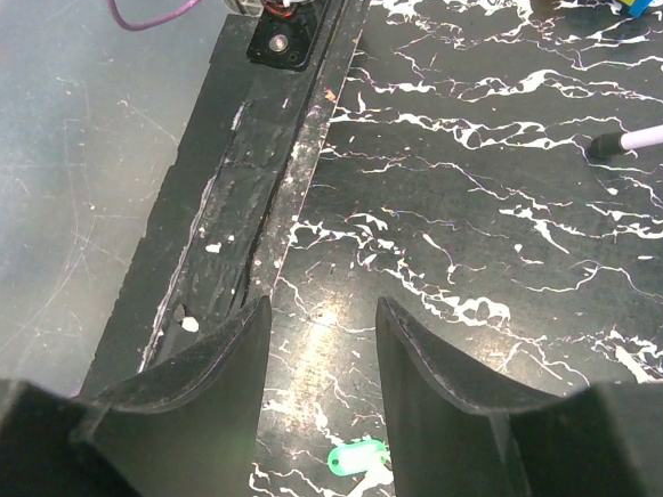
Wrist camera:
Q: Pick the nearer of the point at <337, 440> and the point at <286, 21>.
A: The point at <337, 440>
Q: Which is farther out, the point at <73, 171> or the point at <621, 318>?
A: The point at <73, 171>
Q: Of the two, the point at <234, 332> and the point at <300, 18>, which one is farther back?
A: The point at <300, 18>
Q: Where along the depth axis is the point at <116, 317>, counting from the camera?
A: Approx. 43.9 cm
